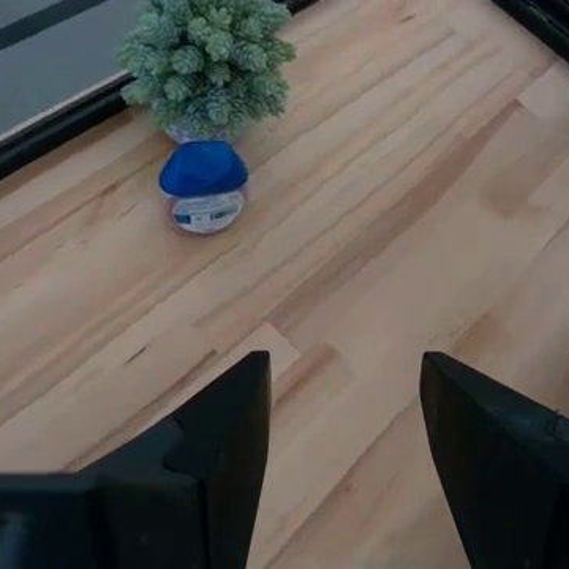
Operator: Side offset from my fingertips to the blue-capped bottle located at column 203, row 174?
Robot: left: 8.8 cm
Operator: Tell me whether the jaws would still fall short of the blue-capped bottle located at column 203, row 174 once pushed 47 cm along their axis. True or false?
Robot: false
